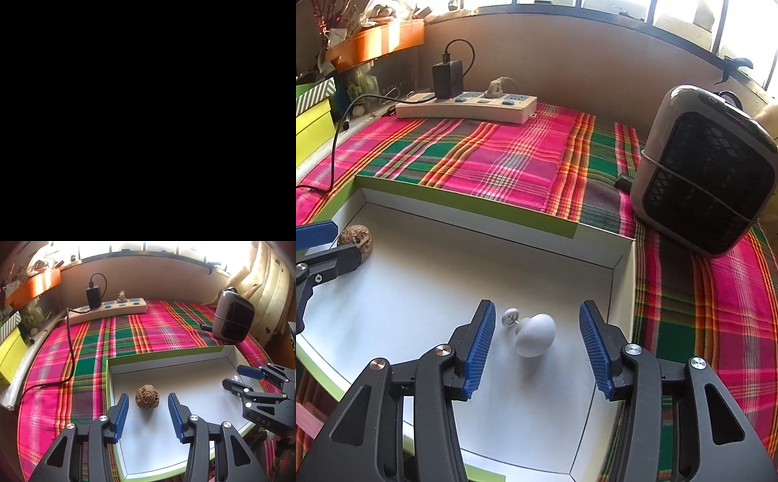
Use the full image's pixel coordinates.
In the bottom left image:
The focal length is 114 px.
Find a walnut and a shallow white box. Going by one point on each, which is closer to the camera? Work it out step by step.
Walnut: at (147, 397), depth: about 12.1 cm
Shallow white box: at (185, 361), depth: about 18.3 cm
Comparison: 12.1 < 18.3
Closer to the camera: walnut
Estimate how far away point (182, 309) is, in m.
0.358
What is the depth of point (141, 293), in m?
0.414
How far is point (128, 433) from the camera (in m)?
0.117
